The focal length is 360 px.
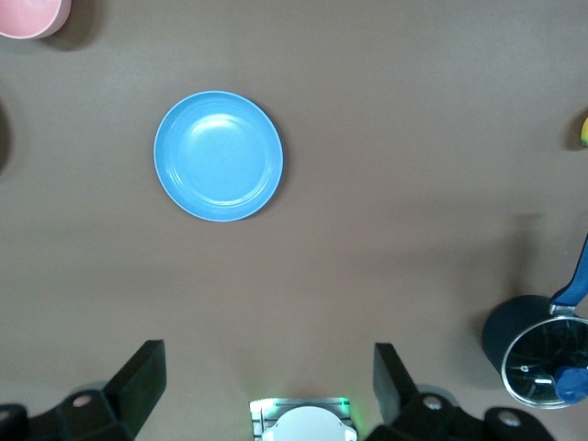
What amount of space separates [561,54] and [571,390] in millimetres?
506

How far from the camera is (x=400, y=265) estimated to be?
0.611 m

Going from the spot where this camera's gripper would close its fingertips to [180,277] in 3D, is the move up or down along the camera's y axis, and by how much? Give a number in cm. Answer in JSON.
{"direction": "down", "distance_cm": 3.9}

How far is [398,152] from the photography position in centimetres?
56.0

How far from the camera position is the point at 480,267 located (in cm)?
60.8

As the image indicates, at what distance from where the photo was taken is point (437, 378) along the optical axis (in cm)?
67.2

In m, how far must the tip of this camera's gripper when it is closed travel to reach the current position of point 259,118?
0.434

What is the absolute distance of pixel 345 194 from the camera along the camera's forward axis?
58.0 centimetres

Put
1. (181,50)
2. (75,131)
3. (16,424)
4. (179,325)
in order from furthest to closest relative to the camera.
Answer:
(179,325) → (75,131) → (181,50) → (16,424)

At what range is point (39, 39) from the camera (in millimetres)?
529

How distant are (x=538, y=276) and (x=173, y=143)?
2.139 feet

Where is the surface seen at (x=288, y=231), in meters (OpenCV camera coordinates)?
(-0.012, 0.015, 0.600)

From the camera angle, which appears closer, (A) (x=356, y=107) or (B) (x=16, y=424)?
(B) (x=16, y=424)

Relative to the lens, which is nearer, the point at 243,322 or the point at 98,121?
the point at 98,121

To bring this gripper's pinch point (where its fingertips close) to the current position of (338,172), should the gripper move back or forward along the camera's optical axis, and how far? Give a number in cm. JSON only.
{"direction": "forward", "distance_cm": 40.7}

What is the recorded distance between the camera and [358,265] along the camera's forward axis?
2.012ft

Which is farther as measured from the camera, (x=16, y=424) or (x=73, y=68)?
(x=73, y=68)

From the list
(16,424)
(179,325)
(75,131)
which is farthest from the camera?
(179,325)

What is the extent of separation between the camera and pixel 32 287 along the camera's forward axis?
641 mm

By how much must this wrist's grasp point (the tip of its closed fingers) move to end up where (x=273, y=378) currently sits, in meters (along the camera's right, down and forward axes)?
(-0.033, 0.240, 0.516)

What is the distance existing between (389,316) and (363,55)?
437 millimetres

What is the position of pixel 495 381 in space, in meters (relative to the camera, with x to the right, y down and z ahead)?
(0.380, 0.304, 0.671)

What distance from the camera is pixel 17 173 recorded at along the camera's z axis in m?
0.585

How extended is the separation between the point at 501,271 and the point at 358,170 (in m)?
0.307

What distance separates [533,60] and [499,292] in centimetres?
37.7

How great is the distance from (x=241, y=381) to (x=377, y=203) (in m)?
0.427

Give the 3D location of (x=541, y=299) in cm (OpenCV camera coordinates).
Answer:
(42.1, 13.2, 60.5)
